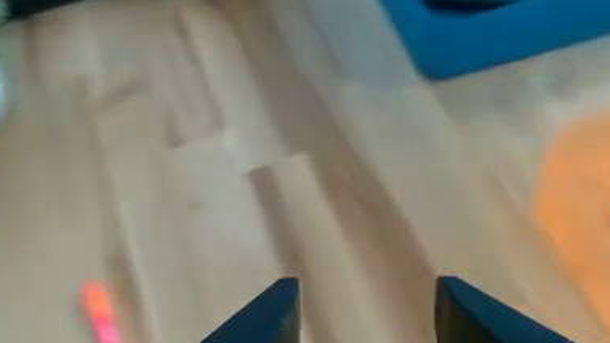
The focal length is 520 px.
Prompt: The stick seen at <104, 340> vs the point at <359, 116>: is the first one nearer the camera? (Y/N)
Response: Y

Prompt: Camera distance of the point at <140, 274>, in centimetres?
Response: Roughly 33.2 cm.

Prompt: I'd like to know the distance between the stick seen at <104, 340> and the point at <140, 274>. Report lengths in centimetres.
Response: Just about 4.4 cm.

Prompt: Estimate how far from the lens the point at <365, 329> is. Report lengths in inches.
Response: Depth: 11.9 in.

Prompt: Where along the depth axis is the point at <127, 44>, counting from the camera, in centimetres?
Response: Its depth is about 44.1 cm.

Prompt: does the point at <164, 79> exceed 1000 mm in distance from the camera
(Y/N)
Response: N

